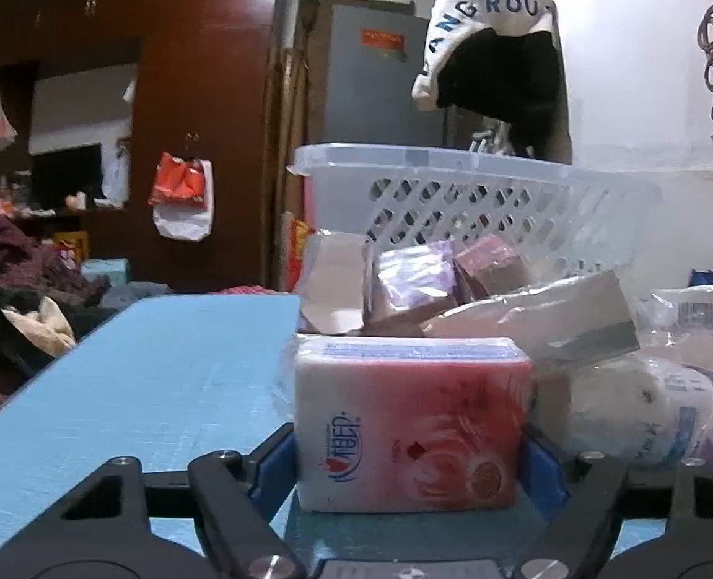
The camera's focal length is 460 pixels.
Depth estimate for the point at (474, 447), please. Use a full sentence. In camera coordinates, the point at (474, 447) has a depth of 5.0 inches.
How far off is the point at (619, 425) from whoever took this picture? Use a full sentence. In this image, the depth of the point at (619, 425) is roughly 5.4 inches.
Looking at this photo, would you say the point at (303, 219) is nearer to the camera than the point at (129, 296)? No.
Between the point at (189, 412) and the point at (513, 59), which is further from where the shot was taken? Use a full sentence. Between the point at (513, 59) and the point at (189, 412), the greater distance from the camera belongs to the point at (513, 59).
